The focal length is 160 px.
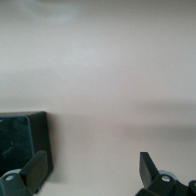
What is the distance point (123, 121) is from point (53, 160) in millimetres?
287

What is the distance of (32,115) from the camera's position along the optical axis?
0.464 metres

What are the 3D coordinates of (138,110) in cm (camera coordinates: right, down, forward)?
(11.9, 3.7, 46.2)

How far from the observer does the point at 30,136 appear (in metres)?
0.445

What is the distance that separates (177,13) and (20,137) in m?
0.621

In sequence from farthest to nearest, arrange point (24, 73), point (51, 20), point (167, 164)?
point (24, 73)
point (51, 20)
point (167, 164)

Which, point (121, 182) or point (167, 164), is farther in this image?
point (121, 182)

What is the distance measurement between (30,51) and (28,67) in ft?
0.174

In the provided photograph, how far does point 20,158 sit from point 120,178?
1.180 ft

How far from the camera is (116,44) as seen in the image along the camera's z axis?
454mm

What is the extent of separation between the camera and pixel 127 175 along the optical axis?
19.49 inches

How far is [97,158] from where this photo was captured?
51.2cm

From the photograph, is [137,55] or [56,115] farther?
[56,115]

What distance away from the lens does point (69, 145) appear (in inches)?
20.86

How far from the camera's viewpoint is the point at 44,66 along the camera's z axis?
0.515 m

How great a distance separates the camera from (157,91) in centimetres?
44.3

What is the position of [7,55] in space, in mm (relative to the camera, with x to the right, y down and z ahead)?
(-304, -144, 544)

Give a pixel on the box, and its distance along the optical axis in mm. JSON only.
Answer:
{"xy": [11, 142], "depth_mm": 574}
